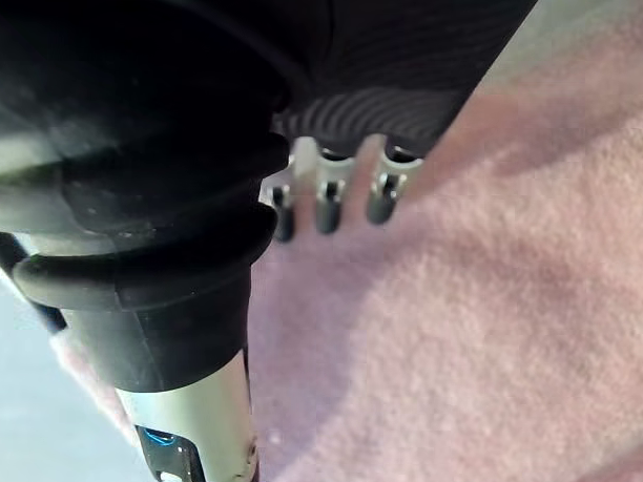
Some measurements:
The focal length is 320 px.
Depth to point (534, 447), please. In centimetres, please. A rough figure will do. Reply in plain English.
The distance from the camera to point (534, 447) is 19 cm.
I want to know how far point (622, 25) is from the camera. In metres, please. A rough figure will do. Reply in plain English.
Point (622, 25) lies at roughly 0.18 m from the camera.
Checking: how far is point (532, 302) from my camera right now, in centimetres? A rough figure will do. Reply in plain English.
In this image, the depth of point (532, 302) is roughly 19 cm.
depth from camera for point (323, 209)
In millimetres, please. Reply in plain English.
Point (323, 209) appears at a camera distance of 184 mm.
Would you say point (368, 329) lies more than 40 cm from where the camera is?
Nope.
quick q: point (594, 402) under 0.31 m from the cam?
Yep.
